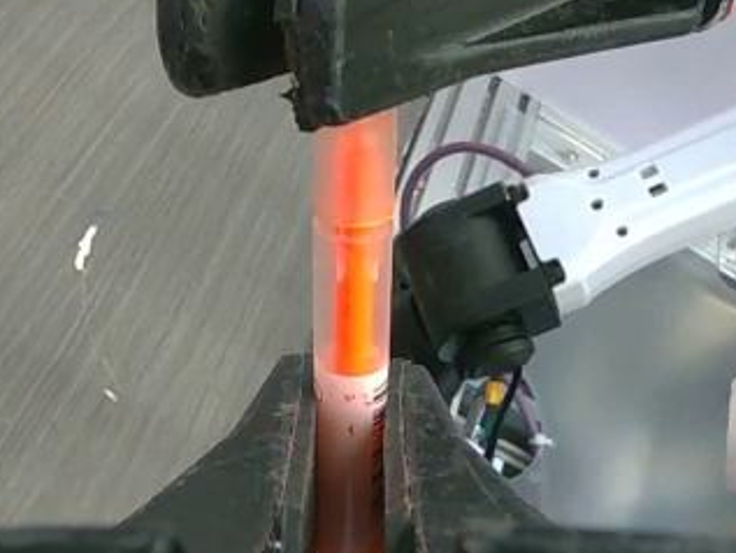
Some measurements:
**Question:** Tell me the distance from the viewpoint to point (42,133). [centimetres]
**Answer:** Around 54.4 centimetres

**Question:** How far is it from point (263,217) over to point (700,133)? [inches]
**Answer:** Around 10.7 inches

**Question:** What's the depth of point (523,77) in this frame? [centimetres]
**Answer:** Around 77.7 centimetres

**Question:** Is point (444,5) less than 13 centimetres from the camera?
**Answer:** Yes

